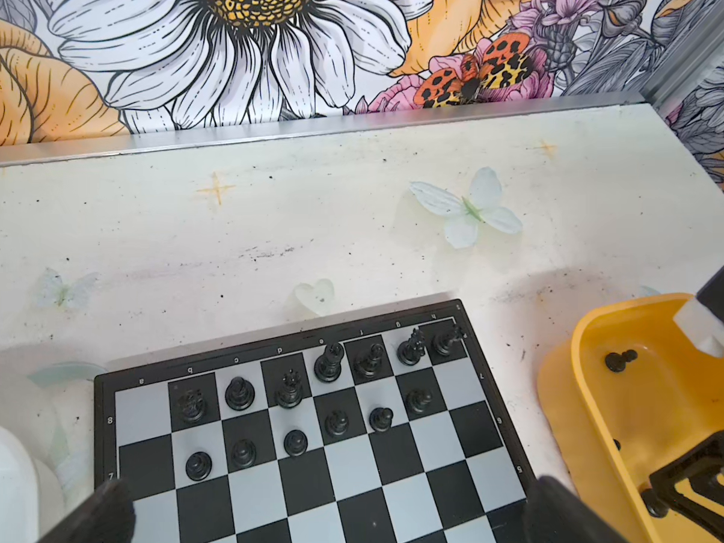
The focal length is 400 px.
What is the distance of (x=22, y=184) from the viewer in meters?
0.335

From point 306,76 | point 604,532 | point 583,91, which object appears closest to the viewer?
point 604,532

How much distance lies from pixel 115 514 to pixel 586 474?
0.305 m

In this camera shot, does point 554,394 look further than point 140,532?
Yes

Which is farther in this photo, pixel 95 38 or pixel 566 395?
pixel 95 38

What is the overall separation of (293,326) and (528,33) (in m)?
0.407

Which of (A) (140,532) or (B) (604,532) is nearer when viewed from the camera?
(B) (604,532)

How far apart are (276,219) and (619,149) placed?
432 millimetres

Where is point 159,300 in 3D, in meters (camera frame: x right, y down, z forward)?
(-0.162, 0.022, 0.313)

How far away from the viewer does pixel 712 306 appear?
0.259 metres

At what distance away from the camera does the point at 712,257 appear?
465 mm

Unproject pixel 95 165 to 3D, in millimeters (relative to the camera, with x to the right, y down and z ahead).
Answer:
(-248, -92, 360)

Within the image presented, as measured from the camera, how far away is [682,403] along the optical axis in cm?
36.5

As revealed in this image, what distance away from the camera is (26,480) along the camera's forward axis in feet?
0.621

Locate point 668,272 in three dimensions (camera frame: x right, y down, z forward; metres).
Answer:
(0.312, 0.001, 0.442)

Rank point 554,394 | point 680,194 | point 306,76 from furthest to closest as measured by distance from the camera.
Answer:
point 680,194
point 306,76
point 554,394

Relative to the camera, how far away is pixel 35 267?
305 millimetres

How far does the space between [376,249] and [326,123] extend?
165 millimetres

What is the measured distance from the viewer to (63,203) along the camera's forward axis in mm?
335

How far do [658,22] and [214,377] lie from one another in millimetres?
641

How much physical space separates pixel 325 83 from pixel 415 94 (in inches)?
4.65

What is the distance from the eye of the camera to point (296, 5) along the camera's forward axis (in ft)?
1.172

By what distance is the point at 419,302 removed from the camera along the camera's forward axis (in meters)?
0.363
